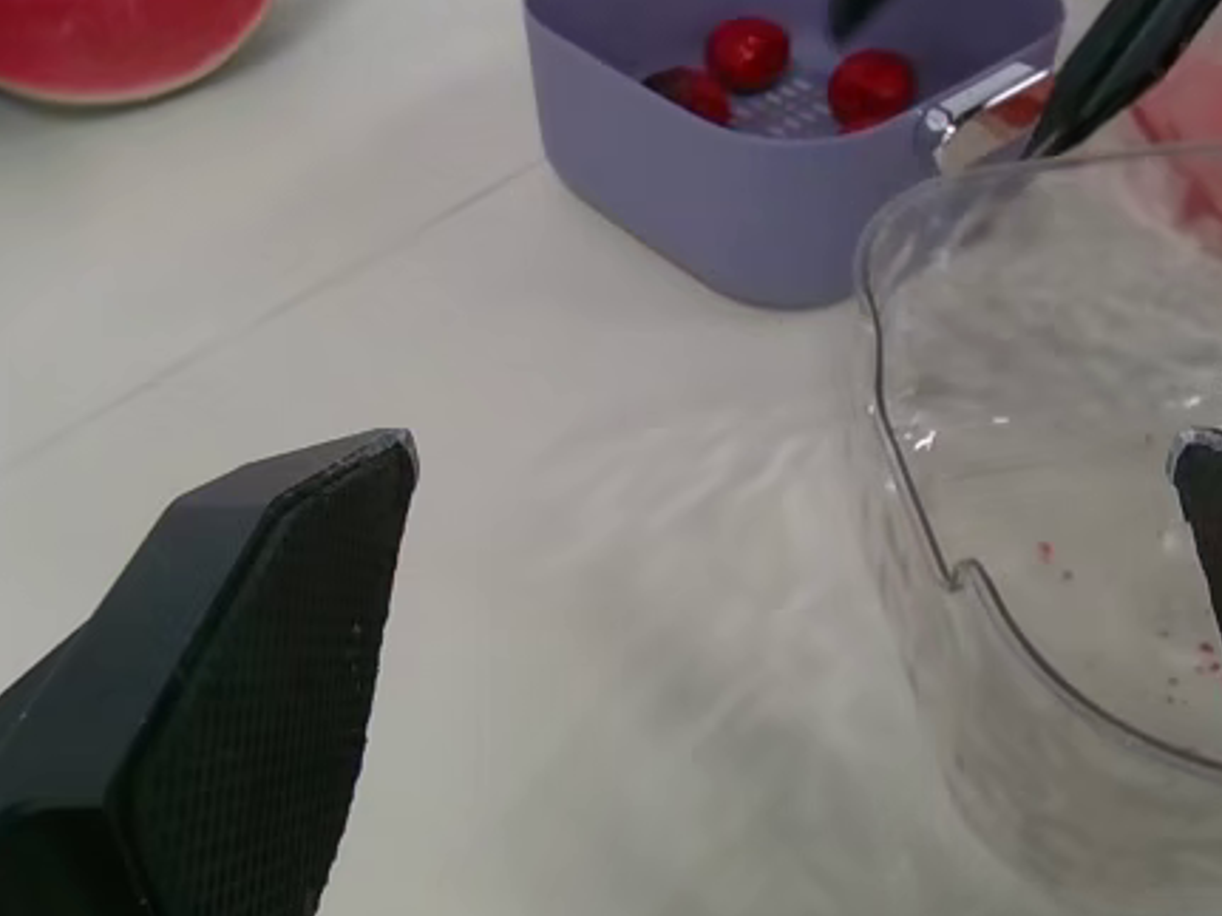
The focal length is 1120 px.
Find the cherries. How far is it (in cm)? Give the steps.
Position in the image: (747, 55)
Edges: (704, 56), (789, 56)
Apparent size = 789 - 704 = 85 px
Real size: about 3.2 cm
Depth = focal length * real size / apparent size = 1120 * 3.2 / 85 = 42.2 cm
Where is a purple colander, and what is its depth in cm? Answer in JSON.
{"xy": [724, 185], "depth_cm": 31.2}
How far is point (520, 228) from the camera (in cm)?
36.5
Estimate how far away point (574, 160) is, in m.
0.364
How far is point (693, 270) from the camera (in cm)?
34.1
